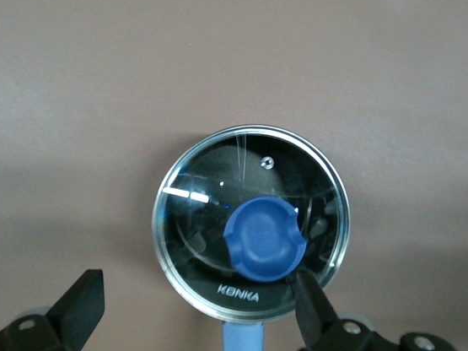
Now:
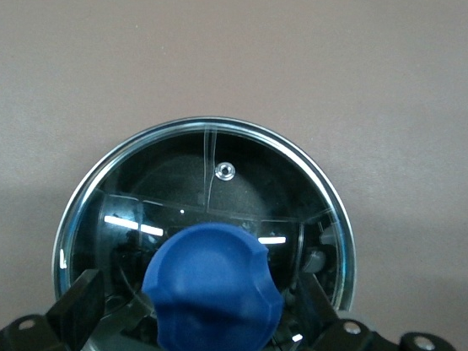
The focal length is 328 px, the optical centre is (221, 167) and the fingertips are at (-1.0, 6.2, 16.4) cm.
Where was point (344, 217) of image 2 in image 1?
[344, 195]
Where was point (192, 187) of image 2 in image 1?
[231, 169]
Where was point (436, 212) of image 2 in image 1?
[411, 191]
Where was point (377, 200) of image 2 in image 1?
[368, 182]
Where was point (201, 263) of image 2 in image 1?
[257, 221]
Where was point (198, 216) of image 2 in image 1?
[237, 191]
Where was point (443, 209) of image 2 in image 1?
[417, 190]
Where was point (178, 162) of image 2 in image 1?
[221, 150]
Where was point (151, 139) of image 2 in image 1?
[214, 141]
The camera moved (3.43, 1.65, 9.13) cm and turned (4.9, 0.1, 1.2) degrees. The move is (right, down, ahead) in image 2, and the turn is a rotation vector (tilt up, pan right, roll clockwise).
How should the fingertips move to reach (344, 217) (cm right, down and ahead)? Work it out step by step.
Same point in image 1: (344, 195)
Lens distortion: small
Without the rotation = (344, 195) rotated by (-4.9, -0.1, -1.2) degrees = (346, 221)
Shift in y = 221 − 217 = 4 px, too small to triangulate
Depth by eye ≈ 18.9 cm
Right of the camera = (x − centre x) × depth / focal length = (344 − 221) × 18.9 / 328 = 7.1 cm
Down from the camera = (y − centre y) × depth / focal length = (217 − 167) × 18.9 / 328 = 2.9 cm
Offset = (right, down, depth) − fingertips = (7.1, 2.9, 18.9) − (-1.0, 6.2, 16.4) = (8.1, -3.3, 2.5) cm
Would closing now pinch that exact spot? no
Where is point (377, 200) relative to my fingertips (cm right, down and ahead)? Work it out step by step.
Same point in image 1: (368, 182)
Lens distortion: small
Without the rotation = (368, 182) rotated by (-4.9, -0.1, -1.2) degrees = (369, 207)
Shift in x = 369 − 377 = -8 px, too small to triangulate
Depth by eye ≈ 28.2 cm
Right of the camera = (x − centre x) × depth / focal length = (377 − 221) × 28.2 / 328 = 13.4 cm
Down from the camera = (y − centre y) × depth / focal length = (200 − 167) × 28.2 / 328 = 2.8 cm
Offset = (right, down, depth) − fingertips = (13.4, 2.8, 28.2) − (-1.0, 6.2, 16.4) = (14.4, -3.4, 11.8) cm
Would closing now pinch that exact spot? no
